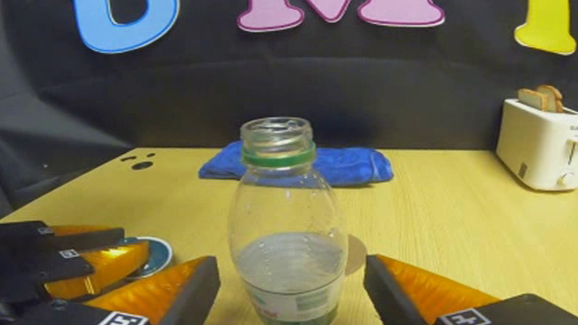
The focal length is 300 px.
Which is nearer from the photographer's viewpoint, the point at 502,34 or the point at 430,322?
the point at 430,322

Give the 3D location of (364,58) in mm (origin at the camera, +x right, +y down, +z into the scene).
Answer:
(136, -212, 501)

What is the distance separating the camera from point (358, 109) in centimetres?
56.2

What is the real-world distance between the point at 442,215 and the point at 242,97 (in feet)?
1.422

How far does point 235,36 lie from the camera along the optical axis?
51.7 cm

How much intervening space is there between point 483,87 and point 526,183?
0.719ft

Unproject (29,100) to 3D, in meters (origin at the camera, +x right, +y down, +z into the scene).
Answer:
(-0.694, -0.205, 0.571)

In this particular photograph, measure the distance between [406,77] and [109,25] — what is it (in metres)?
0.627

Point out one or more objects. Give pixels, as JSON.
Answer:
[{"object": "uncapped clear water bottle", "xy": [286, 232]}, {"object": "white toaster", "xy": [546, 142]}]

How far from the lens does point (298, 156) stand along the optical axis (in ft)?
0.492

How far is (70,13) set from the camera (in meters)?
0.497

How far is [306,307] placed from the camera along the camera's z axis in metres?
0.168

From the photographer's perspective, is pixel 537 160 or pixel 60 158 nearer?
pixel 537 160

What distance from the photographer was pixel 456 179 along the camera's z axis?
45.6cm

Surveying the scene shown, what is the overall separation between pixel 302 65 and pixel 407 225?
362mm

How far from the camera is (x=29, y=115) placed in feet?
1.904

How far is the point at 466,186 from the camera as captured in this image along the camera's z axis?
1.403 feet

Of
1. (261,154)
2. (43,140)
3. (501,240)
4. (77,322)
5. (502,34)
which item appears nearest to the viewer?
(77,322)
